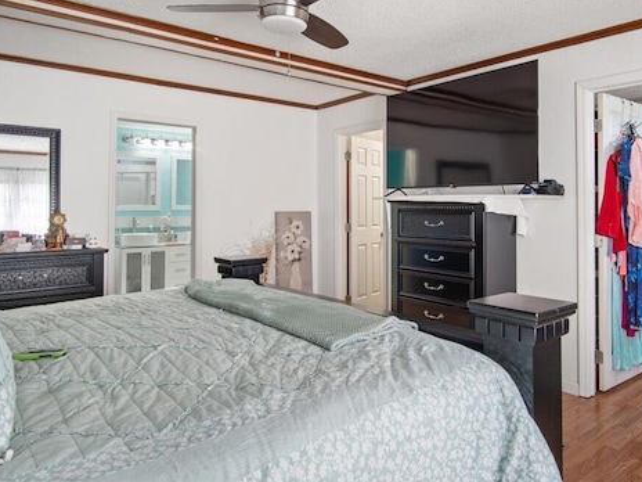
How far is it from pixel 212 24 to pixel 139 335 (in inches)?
83.0

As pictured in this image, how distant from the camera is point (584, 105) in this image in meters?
3.09

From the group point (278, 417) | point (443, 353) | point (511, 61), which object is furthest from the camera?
point (511, 61)

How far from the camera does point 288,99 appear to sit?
5.14m

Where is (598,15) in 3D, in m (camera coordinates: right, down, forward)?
(1.64, -1.33, 2.73)

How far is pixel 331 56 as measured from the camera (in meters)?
3.59

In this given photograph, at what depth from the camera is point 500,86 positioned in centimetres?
337

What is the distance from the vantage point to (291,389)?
122cm

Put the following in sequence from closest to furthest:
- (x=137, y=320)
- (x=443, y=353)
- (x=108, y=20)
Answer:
(x=443, y=353) < (x=137, y=320) < (x=108, y=20)

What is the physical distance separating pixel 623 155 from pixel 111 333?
321 cm

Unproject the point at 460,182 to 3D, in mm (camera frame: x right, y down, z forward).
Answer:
(1081, -457, 3690)

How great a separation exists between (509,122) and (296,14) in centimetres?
185

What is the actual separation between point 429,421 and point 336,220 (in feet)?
13.7

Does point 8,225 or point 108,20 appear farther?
point 8,225

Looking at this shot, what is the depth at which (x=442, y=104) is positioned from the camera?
12.5ft

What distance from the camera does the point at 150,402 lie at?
1.17 metres

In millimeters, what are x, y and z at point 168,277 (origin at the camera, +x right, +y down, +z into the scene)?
(-1629, 388, 5310)

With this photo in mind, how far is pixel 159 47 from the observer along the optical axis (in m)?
3.32

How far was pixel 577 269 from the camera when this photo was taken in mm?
3162

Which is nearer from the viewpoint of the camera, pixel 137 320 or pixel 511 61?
pixel 137 320

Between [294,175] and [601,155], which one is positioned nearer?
[601,155]

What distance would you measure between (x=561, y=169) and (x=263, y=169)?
2.96 meters

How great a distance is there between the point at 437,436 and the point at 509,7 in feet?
8.00
